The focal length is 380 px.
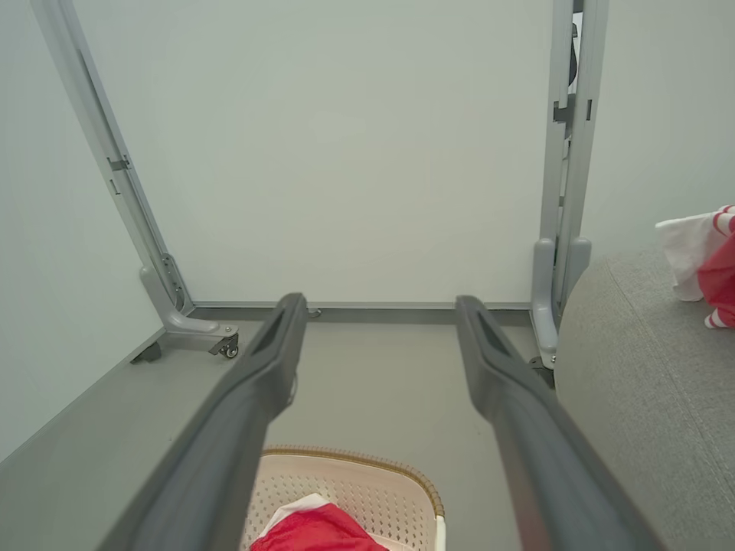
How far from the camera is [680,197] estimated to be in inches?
26.81

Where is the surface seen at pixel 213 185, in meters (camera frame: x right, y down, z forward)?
(-0.370, -0.217, 0.900)

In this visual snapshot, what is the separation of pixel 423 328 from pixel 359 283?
20.1 centimetres

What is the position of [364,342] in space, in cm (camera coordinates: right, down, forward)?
(-0.9, 16.9, 94.1)

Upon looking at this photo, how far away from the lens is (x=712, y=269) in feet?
0.949

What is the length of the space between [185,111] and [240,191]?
207 millimetres

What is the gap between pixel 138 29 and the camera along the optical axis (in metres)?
0.757

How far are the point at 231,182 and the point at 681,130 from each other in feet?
2.965

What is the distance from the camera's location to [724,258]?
0.883ft

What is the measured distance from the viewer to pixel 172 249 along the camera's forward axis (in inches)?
40.36

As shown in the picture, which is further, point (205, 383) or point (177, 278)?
point (177, 278)

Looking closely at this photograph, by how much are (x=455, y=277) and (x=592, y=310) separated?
1.389 ft

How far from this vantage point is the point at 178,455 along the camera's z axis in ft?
0.208

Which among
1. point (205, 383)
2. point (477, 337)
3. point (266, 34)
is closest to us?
point (477, 337)

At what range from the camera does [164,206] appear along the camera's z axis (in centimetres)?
96.1

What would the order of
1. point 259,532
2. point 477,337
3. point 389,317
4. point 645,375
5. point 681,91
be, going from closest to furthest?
1. point 477,337
2. point 645,375
3. point 259,532
4. point 681,91
5. point 389,317

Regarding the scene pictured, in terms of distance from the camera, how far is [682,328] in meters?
0.336

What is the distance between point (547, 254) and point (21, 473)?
1.175 m

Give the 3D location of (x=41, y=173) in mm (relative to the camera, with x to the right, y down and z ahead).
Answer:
(-623, -195, 695)

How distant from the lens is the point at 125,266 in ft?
2.857

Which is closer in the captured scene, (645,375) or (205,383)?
(645,375)

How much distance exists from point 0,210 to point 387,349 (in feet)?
2.627

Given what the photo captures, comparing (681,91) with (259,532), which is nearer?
(259,532)
